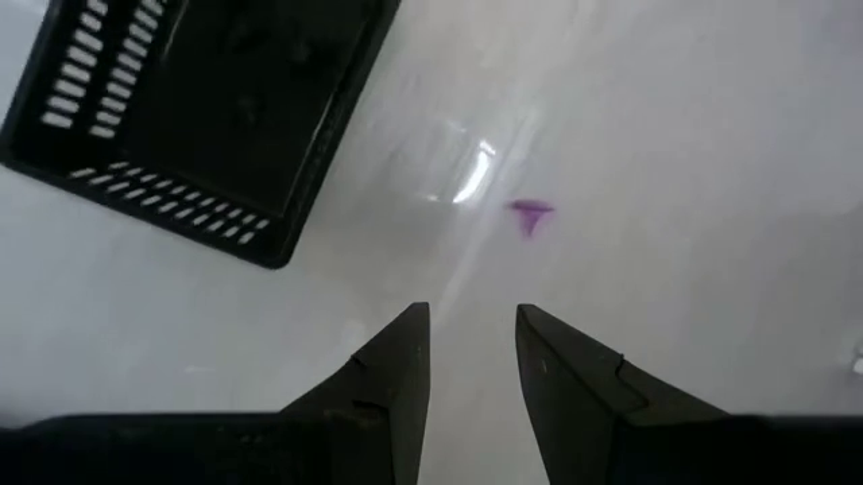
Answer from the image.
TCP approach offset of the black basket seen at 81,115:
0.09 m
lateral move to align with the black basket seen at 81,115:
0.16 m left
Tool tip up/down in camera frame to the black basket seen at 81,115:
Up
